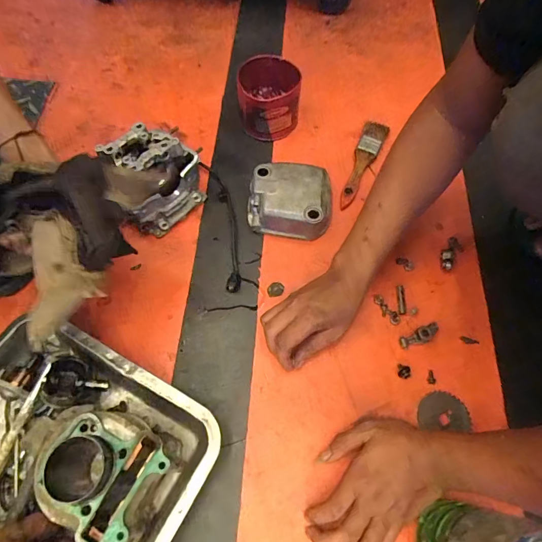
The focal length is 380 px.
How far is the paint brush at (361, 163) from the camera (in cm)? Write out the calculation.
Edge pixels: (382, 124), (340, 209)
True span parallel to the image plane ≈ 14.9 cm
Span in the image = sqrt((382 - 340)^2 + (209 - 124)^2) = 95 px
Depth = focal length * true span / span in the image = 380 * 14.9 / 95 = 59.6 cm
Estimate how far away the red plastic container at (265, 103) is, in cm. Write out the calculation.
Edge pixels: (269, 54), (269, 142)
True span parallel to the image plane ≈ 13.9 cm
Span in the image = 142 - 54 = 88 px
Depth = focal length * true span / span in the image = 380 * 13.9 / 88 = 60.0 cm
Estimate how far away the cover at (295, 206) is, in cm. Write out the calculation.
Edge pixels: (247, 201), (332, 201)
True span parallel to the image plane ≈ 12.0 cm
Span in the image = 332 - 247 = 85 px
Depth = focal length * true span / span in the image = 380 * 12.0 / 85 = 53.6 cm
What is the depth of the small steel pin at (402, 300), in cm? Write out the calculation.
Edge pixels: (400, 284), (402, 315)
True span parallel to the image plane ≈ 4.0 cm
Span in the image = sqrt((402 - 400)^2 + (315 - 284)^2) = 31 px
Depth = focal length * true span / span in the image = 380 * 4.0 / 31 = 49.0 cm
